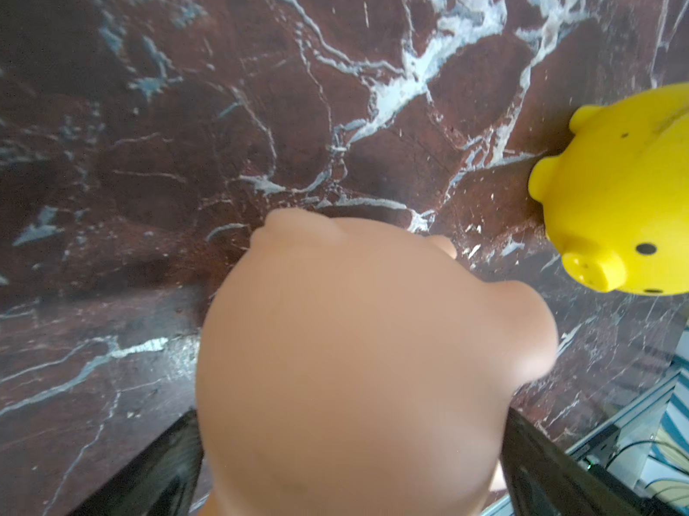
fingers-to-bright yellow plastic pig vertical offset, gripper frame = Up 49 millimeters
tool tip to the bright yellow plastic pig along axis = 78 millimeters
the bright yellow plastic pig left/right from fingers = Right 149 millimeters
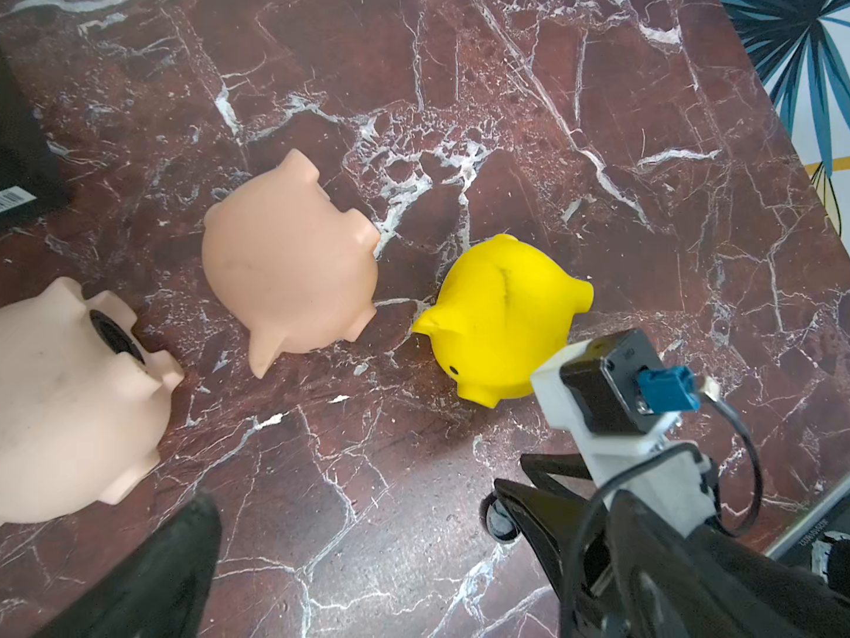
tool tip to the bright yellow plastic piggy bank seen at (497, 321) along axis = 161 millimeters
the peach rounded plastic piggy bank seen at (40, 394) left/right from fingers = Left 180 millimeters
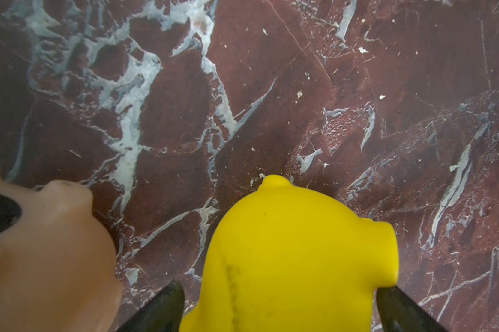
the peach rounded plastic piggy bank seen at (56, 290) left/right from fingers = Left 102 millimeters
